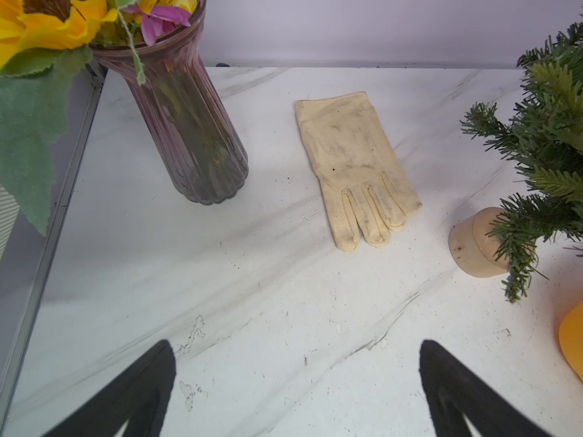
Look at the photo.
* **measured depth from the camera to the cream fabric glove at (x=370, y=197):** 35.5 cm.
